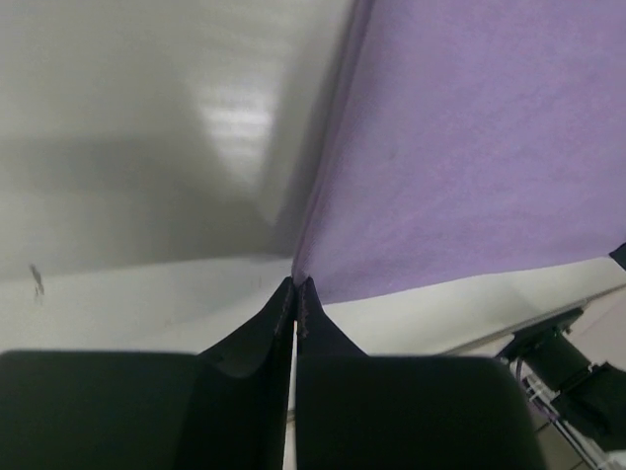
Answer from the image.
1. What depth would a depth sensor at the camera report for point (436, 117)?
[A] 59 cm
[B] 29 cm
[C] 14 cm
C
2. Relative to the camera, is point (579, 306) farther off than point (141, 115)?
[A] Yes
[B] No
A
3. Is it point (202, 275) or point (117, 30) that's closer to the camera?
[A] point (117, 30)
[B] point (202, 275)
A
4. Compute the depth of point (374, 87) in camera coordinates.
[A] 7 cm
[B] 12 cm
B
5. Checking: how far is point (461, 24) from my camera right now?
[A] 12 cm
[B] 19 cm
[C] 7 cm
A
